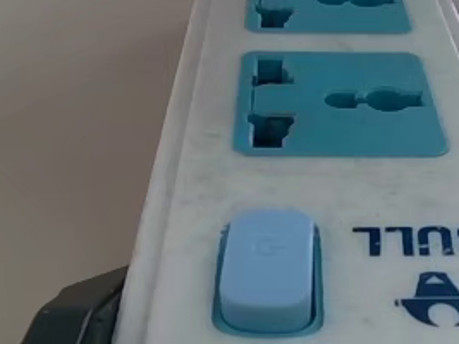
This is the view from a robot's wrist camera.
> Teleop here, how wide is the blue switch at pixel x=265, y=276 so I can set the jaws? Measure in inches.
0.4 in.
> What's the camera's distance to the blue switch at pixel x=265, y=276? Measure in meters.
0.078 m.
